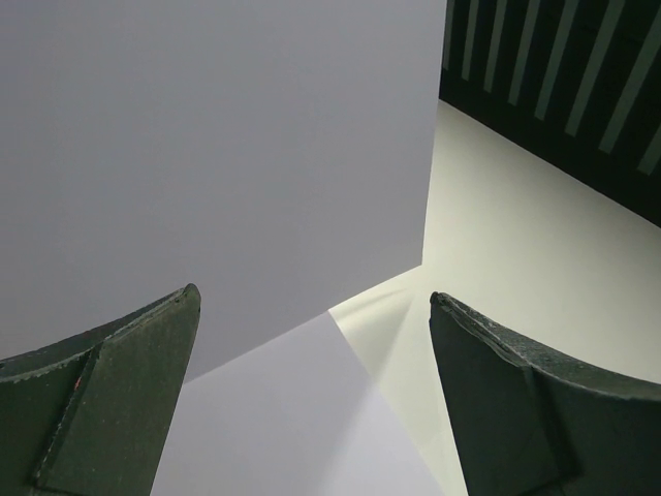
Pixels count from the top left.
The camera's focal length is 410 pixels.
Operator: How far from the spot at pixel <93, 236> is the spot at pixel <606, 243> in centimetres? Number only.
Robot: 147.4
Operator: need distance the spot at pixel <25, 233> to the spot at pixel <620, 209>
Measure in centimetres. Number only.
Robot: 172.4
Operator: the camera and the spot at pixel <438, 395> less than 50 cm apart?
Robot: no
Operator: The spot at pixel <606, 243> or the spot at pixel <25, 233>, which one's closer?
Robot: spot at pixel <25, 233>
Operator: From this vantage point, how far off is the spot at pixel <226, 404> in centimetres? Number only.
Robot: 101.6
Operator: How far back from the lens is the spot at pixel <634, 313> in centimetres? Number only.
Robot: 114.4
